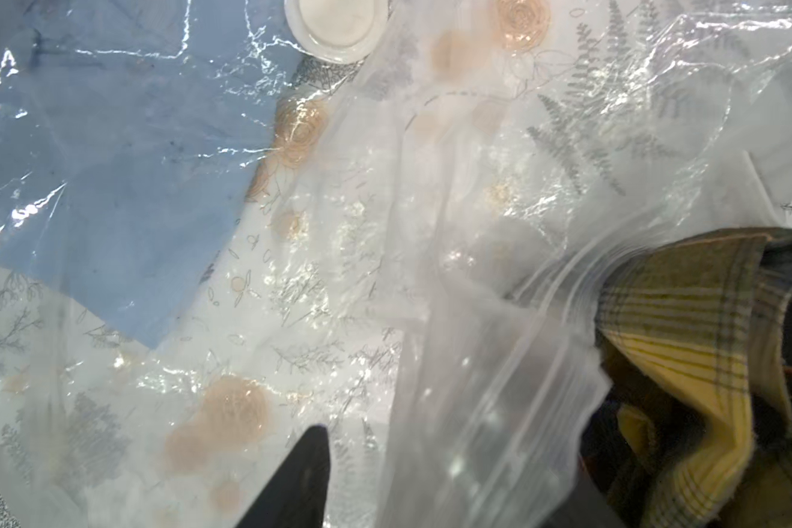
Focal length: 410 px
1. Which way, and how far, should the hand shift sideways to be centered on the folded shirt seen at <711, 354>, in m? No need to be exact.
Right 0.09 meters
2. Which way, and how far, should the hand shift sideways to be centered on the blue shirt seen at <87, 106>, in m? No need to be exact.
Left 0.21 meters
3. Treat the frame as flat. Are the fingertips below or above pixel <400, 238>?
Below
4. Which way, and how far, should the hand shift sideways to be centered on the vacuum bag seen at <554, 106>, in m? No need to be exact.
Right 0.08 meters
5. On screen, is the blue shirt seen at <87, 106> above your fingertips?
Yes
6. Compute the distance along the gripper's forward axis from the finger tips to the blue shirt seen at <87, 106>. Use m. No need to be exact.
0.19 meters
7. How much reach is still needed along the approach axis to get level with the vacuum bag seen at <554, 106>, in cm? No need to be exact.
18 centimeters
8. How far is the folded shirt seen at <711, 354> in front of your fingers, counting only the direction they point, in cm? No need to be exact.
3 centimeters
